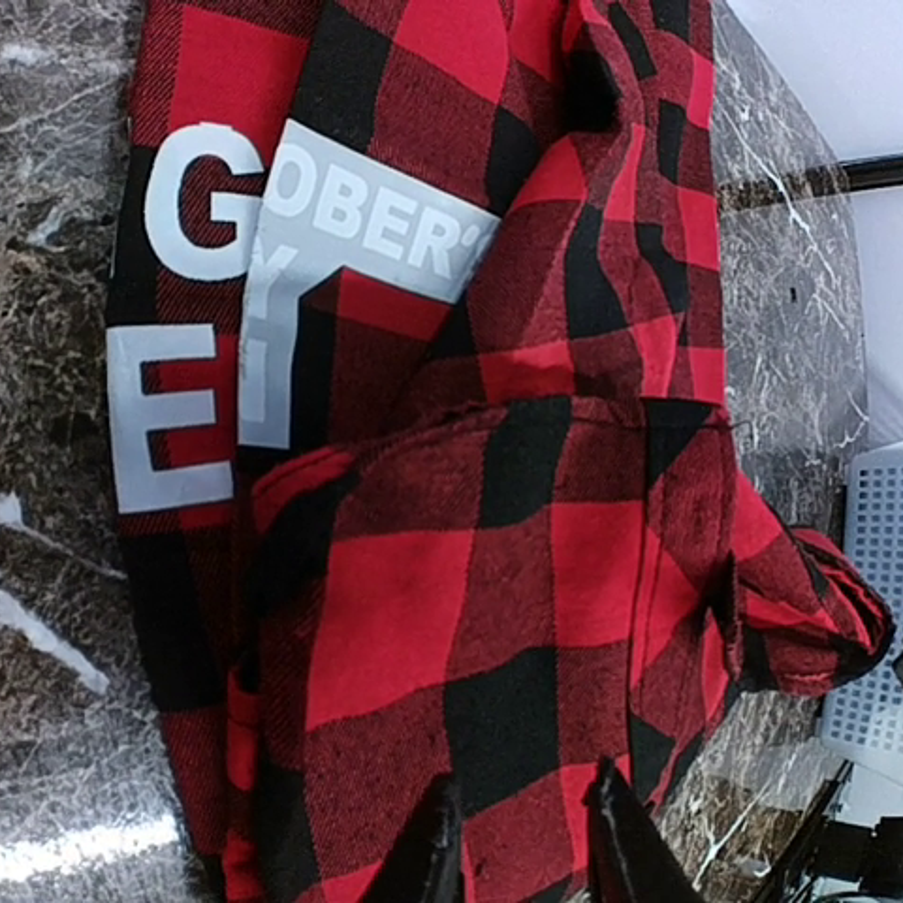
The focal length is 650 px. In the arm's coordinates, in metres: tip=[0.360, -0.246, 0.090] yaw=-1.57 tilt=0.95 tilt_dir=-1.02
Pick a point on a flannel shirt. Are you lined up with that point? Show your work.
Flannel shirt: at (522, 565)
Going straight down, the gripper lands at: (364, 727)
Error right in the picture ≈ 0.045 m
Error up in the picture ≈ 0.029 m
Picture right, in the arm's axes = (cos(yaw), sin(yaw)) = (cos(-1.57), sin(-1.57)) = (0.001, -1.000)
Picture up, in the arm's axes = (-sin(yaw), cos(yaw)) = (1.000, 0.001)
Move = error right × picture right + error up × picture up = 0.045 × (0.001, -1.000) + 0.029 × (1.000, 0.001) = (0.029, -0.045) m
New position = tip + move = (0.360, -0.246) + (0.029, -0.045) = (0.389, -0.291) m
Length of the move = √(0.029² + (-0.045)²) = 0.054 m
Lined up (within 0.02 m)? 0.054 ≥ 0.02, so no
